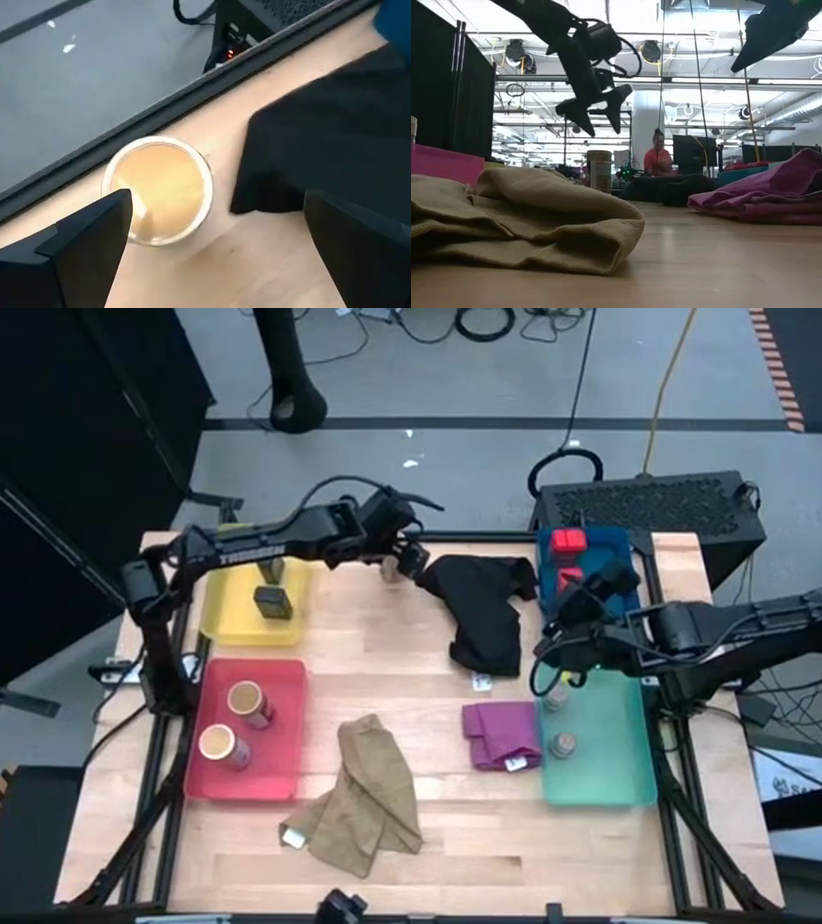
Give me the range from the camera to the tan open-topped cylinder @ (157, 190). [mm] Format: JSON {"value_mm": 143}
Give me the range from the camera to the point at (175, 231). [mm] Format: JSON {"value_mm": 138}
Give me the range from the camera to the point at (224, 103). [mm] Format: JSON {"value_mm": 283}
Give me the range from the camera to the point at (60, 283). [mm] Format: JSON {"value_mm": 58}
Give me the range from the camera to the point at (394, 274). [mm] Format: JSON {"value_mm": 67}
